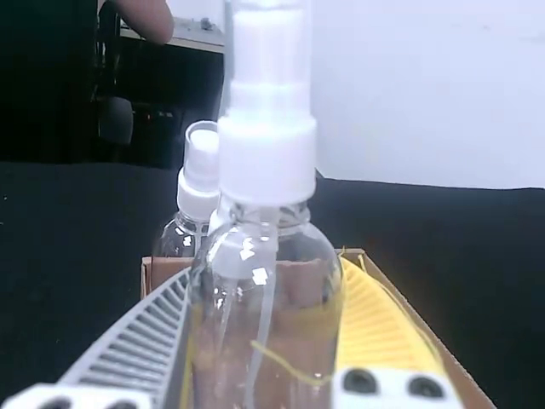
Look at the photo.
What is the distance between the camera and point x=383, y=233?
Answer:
44.6 centimeters or so.
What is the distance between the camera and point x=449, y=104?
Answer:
84.5 centimeters or so.
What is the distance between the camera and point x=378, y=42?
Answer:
106.1 centimeters or so.
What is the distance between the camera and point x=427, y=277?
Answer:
38.9 centimeters or so.
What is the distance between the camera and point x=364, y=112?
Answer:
111.1 centimeters or so.
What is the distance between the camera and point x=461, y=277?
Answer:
40.4 centimeters or so.
